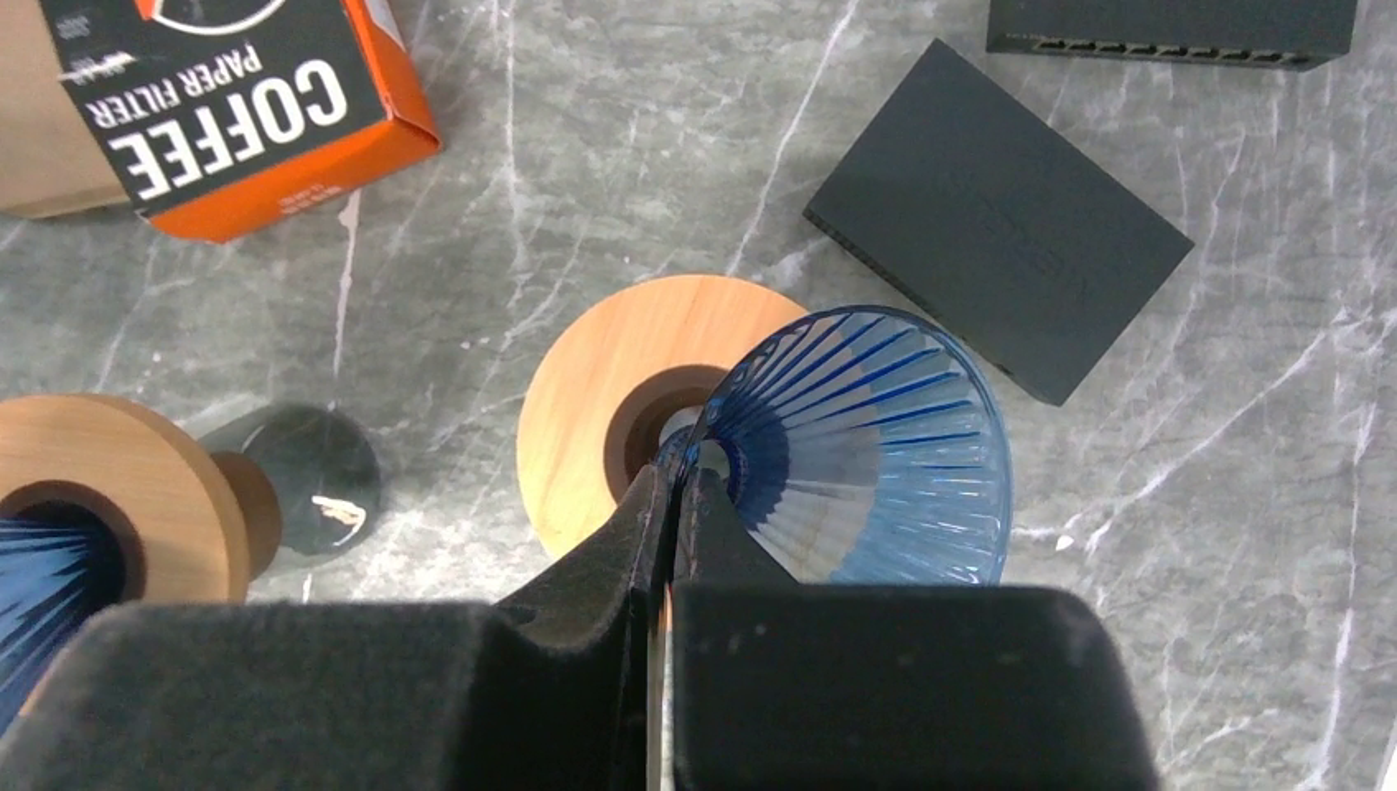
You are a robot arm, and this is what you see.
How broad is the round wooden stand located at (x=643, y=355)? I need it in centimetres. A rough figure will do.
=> 4 cm
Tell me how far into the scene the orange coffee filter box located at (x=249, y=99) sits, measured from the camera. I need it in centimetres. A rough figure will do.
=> 32 cm
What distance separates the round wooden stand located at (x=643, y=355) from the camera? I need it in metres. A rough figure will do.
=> 0.23 m
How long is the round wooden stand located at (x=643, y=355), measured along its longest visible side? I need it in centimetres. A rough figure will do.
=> 10 cm
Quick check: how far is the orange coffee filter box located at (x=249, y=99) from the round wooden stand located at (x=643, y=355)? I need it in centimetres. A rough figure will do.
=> 24 cm
